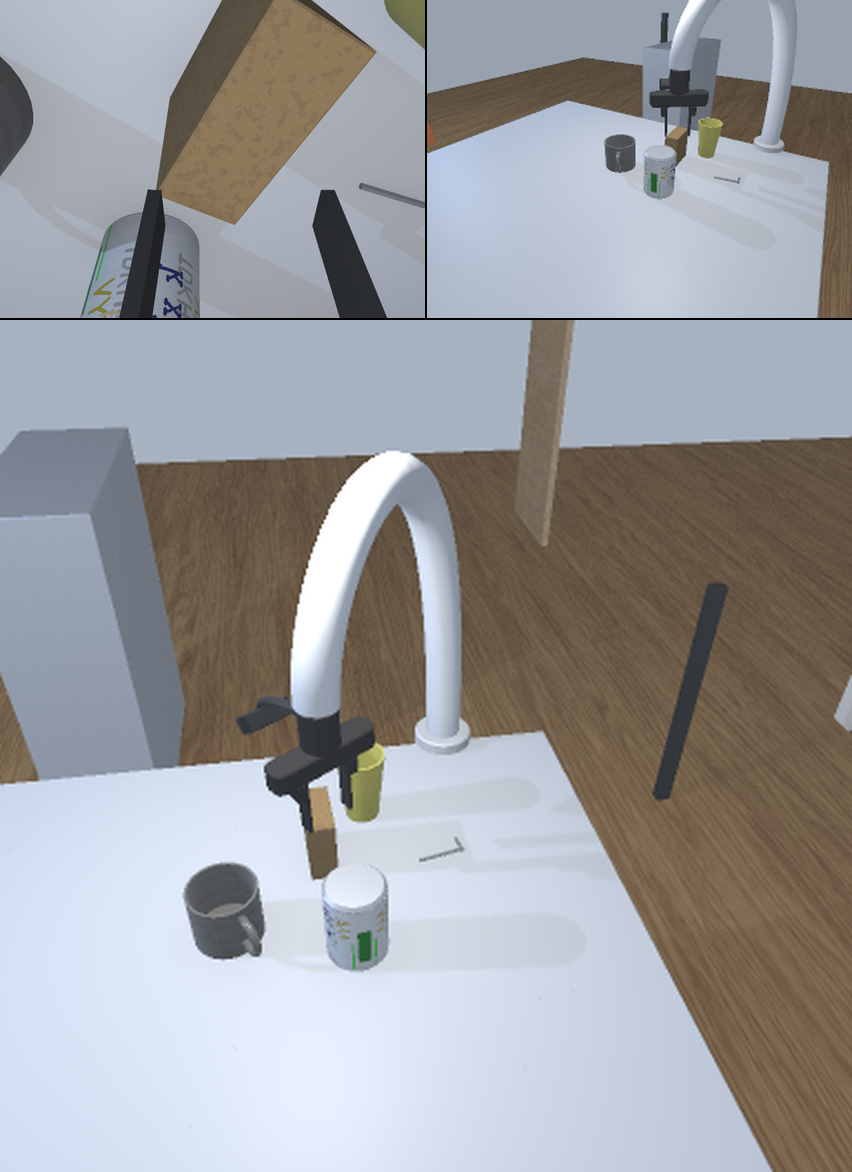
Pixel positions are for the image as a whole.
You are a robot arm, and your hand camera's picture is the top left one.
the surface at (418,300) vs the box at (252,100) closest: box at (252,100)
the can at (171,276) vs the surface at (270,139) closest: surface at (270,139)
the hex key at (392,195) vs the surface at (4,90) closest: surface at (4,90)
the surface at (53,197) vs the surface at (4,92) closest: surface at (4,92)
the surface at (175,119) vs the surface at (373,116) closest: surface at (175,119)
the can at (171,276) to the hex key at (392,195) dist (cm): 16
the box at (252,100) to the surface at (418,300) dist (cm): 32
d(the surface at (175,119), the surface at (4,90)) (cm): 9
